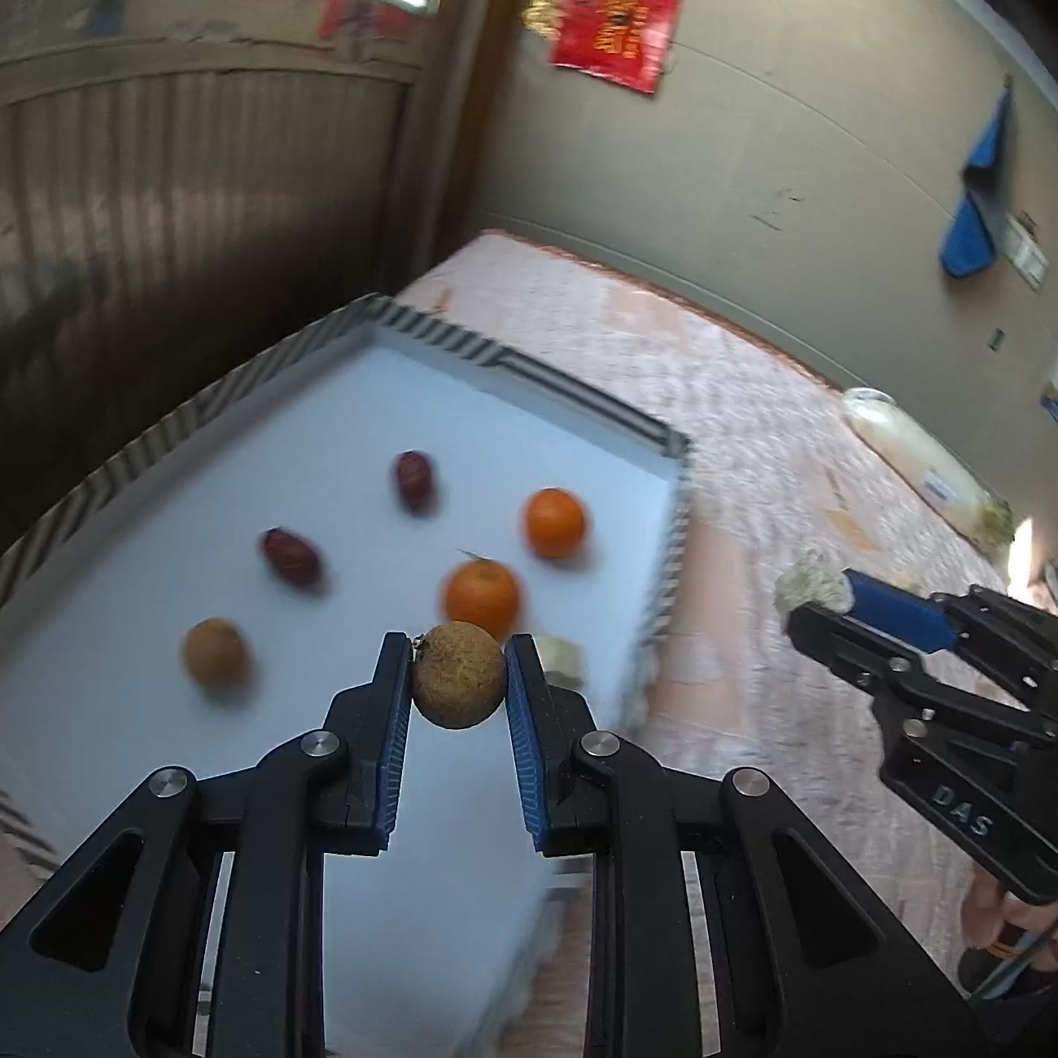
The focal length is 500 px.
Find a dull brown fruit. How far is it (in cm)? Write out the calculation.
Pixel: (459, 674)
Edges: (459, 622), (459, 728)
Apparent span = 728 - 622 = 106 px
Real span ~ 2.4 cm
Depth = focal length * real span / apparent span = 500 * 2.4 / 106 = 11.3 cm
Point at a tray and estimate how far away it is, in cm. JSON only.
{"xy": [56, 688], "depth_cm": 13.9}
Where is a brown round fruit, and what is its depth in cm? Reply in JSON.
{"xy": [215, 655], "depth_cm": 15.2}
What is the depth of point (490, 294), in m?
0.423
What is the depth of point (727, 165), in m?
0.527
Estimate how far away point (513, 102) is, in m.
0.559
